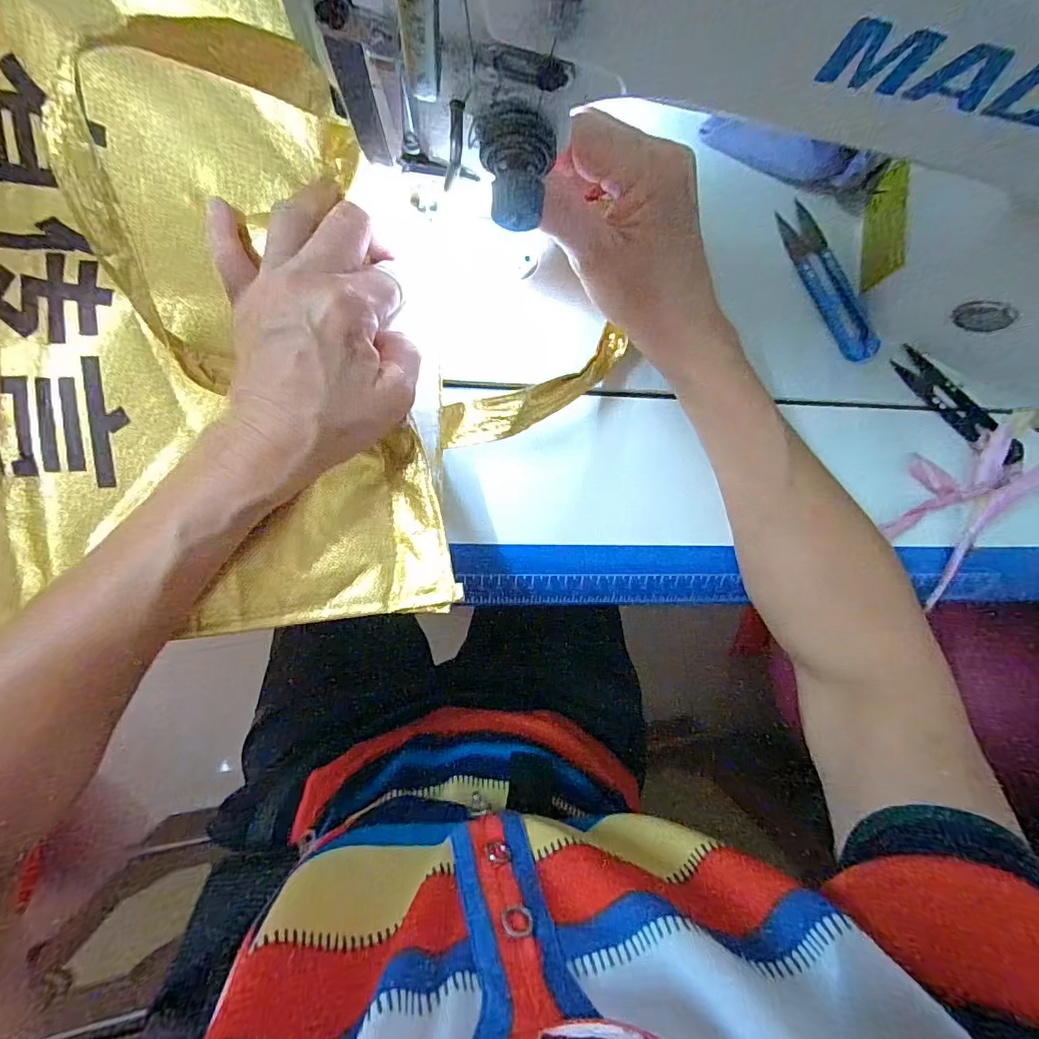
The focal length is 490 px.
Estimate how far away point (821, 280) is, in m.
0.291
